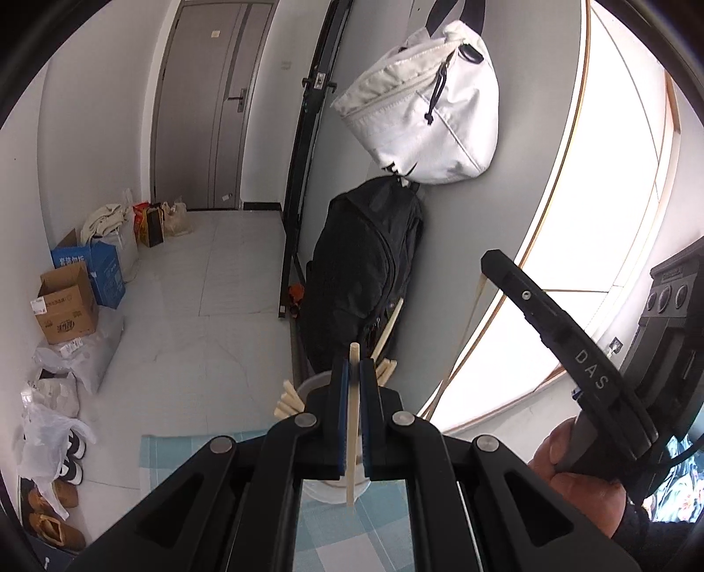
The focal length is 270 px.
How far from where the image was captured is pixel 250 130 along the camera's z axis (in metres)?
1.802

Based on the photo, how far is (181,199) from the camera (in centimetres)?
195.7

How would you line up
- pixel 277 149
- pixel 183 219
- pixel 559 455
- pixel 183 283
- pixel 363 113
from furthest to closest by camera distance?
pixel 277 149
pixel 183 219
pixel 183 283
pixel 363 113
pixel 559 455

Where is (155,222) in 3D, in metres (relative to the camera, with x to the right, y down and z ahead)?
(-1.293, -0.514, 1.395)

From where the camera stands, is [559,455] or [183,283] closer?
[559,455]

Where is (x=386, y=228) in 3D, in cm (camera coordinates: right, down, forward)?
(6.0, -12.2, 44.4)

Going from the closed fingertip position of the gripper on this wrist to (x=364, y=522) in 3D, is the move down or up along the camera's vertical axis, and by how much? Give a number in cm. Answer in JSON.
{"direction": "down", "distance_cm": 27.5}

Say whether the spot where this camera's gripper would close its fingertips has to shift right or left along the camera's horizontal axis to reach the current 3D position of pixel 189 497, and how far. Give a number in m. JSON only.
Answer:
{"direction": "left", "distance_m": 0.040}

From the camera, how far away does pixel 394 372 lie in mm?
617

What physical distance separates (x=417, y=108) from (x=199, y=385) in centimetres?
99.7

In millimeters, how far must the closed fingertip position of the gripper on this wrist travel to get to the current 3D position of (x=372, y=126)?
310

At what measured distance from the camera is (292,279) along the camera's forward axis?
1.349 meters

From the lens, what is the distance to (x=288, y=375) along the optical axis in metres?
0.968

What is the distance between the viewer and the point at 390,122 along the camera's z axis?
285 millimetres

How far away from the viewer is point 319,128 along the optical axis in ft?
3.765

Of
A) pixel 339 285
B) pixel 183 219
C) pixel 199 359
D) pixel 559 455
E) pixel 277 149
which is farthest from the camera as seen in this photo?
pixel 277 149

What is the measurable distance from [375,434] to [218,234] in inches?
78.88

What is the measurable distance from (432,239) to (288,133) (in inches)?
80.25

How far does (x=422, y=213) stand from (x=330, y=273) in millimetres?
216

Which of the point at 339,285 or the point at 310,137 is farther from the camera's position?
the point at 310,137

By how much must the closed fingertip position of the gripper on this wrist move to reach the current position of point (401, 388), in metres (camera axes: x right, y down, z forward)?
(0.114, 0.166, 0.459)

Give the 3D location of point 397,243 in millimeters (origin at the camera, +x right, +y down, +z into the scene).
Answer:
(77, -96, 445)

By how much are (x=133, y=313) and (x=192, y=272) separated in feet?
1.438

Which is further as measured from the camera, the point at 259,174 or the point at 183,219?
the point at 259,174

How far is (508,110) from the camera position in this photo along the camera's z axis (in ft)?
0.886

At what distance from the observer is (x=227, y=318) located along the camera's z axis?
112.8cm

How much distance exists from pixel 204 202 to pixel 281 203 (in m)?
0.720
